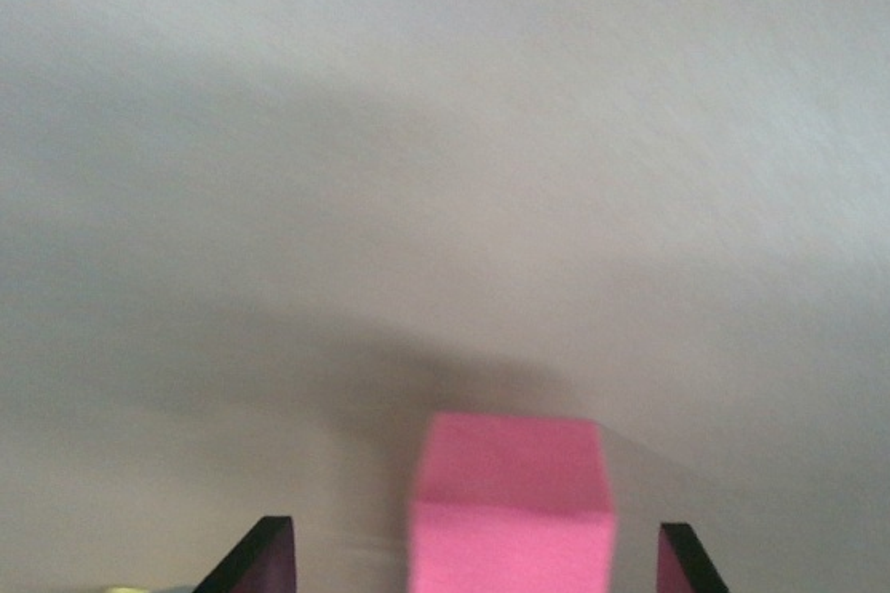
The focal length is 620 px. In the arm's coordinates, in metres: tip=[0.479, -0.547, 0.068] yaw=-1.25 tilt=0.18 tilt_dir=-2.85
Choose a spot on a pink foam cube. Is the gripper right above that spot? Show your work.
Pink foam cube: pixel (512, 563)
Spot straight below the gripper: (477, 551)
Error right in the image ≈ 0.009 m
Error up in the image ≈ -0.004 m
Image right, in the arm's axes = (cos(yaw), sin(yaw)) = (cos(-1.25), sin(-1.25)) = (0.315, -0.949)
Image up, in the arm's axes = (-sin(yaw), cos(yaw)) = (0.949, 0.315)
Move = error right × image right + error up × image up = 0.009 × (0.315, -0.949) + (-0.004) × (0.949, 0.315) = (-0.001, -0.010) m
Target = tip + move = (0.479, -0.547) + (-0.001, -0.010) = (0.478, -0.557) m
Length of the move = √((-0.001)² + (-0.010)²) = 0.010 m
Lined up (within 0.02 m)? 0.010 < 0.02, so yes
